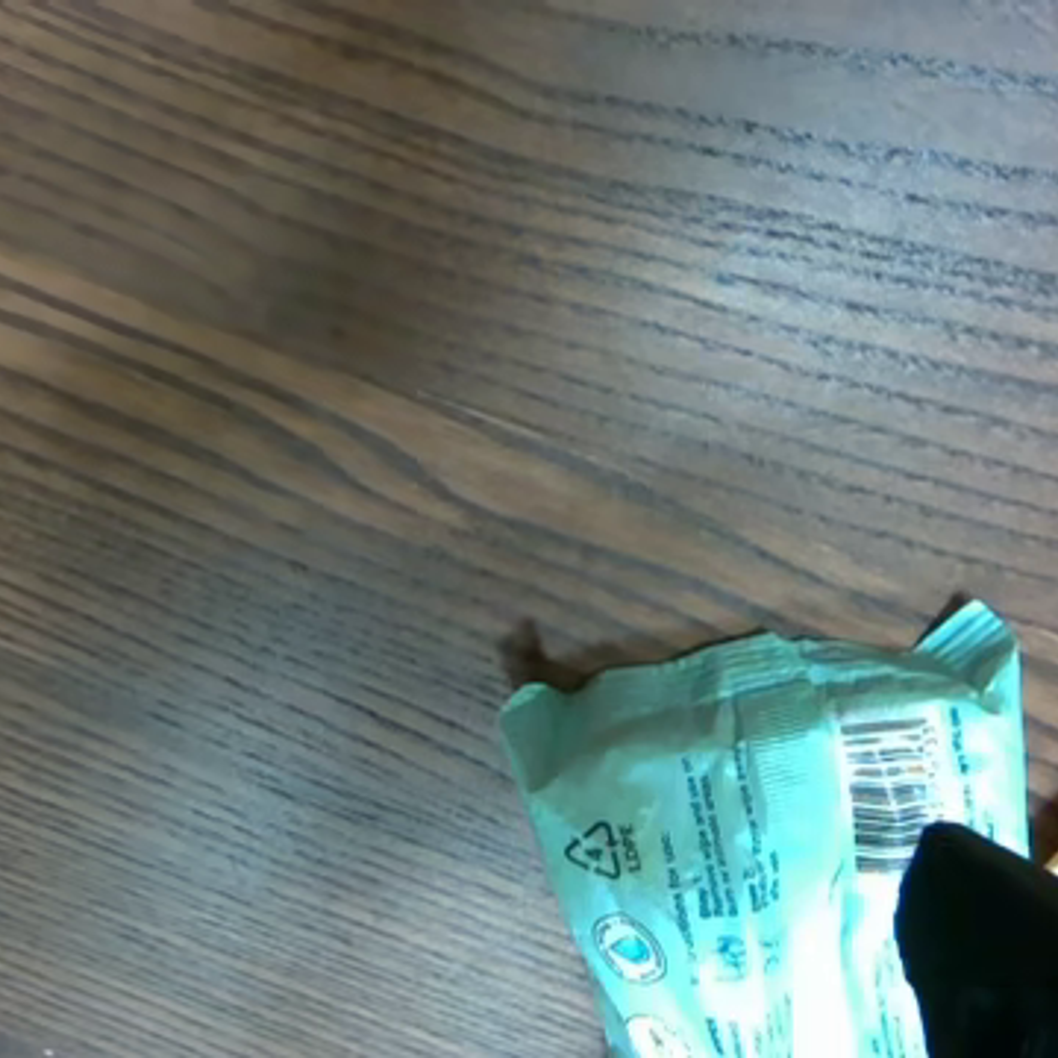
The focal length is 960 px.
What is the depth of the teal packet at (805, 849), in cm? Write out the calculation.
Actual size ≈ 7.3 cm
Edge pixels: (554, 887), (1025, 817)
Apparent size = √((1025 - 554)² + (887 - 817)²) = 476 px
Depth = focal length · actual size / apparent size = 960 · 7.3 / 476 = 14.7 cm
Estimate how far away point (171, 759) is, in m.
0.18
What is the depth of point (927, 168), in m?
0.14
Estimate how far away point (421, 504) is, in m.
0.16
